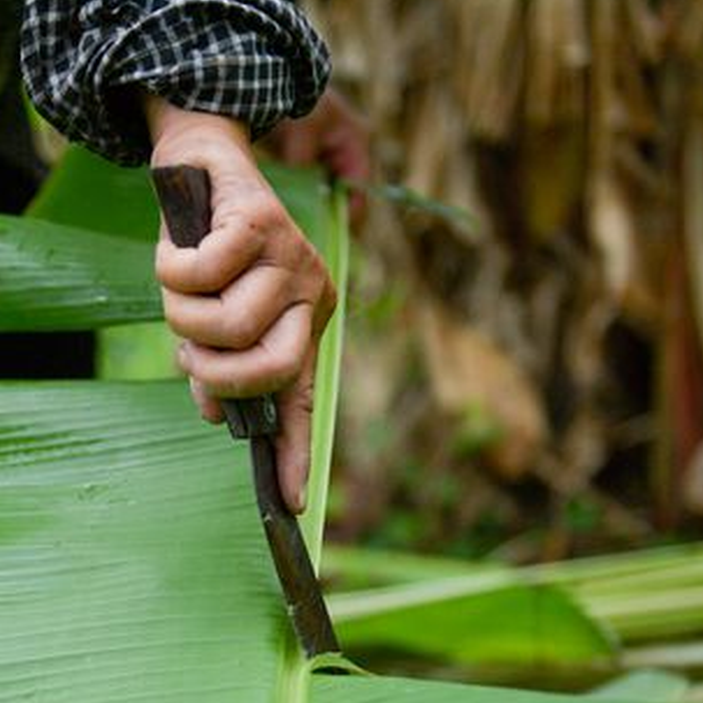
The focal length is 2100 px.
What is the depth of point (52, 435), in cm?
99.7
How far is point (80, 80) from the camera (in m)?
0.931
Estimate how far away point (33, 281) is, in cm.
103.3
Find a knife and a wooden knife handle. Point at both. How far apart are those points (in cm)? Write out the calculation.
Knife: pixel (254, 430), depth ≈ 86.3 cm
Wooden knife handle: pixel (191, 233), depth ≈ 84.3 cm
Difference in the image plane ≈ 8.3 cm
Depth difference = 86.3 − 84.3 = 2.0 cm
Distance = √(difference in the image plane² + depth difference²) = √(8.3² + 2.0²) = 8.5 cm
